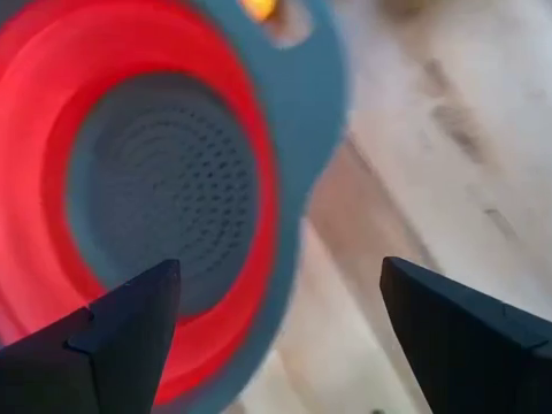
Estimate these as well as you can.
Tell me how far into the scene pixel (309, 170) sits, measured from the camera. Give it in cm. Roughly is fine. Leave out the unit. 11
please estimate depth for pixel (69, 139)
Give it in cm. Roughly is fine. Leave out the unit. 22
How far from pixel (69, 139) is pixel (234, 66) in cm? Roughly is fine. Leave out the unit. 15
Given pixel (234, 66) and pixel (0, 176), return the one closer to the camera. pixel (234, 66)
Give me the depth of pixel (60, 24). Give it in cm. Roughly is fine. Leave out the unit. 17
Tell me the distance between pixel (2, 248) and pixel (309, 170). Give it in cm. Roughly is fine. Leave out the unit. 18
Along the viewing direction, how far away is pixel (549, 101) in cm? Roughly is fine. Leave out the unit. 16
